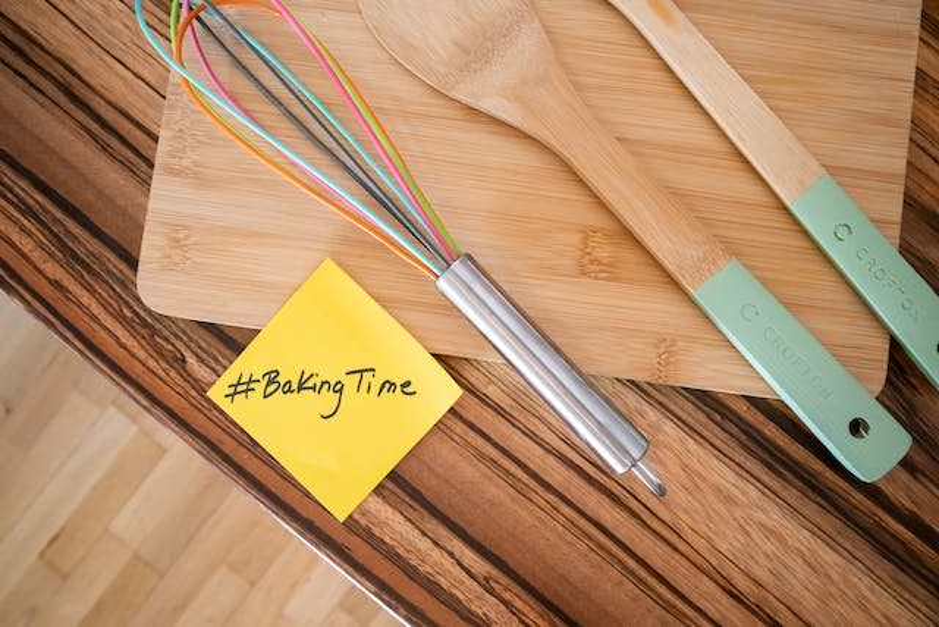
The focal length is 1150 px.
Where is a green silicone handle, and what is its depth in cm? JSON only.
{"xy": [804, 372], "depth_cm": 45.7}
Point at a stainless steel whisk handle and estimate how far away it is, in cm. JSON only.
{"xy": [547, 369], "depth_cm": 43.7}
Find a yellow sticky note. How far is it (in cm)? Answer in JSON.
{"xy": [335, 389], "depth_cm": 47.2}
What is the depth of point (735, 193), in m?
0.473
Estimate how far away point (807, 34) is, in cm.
48.0
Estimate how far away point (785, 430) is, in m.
0.474
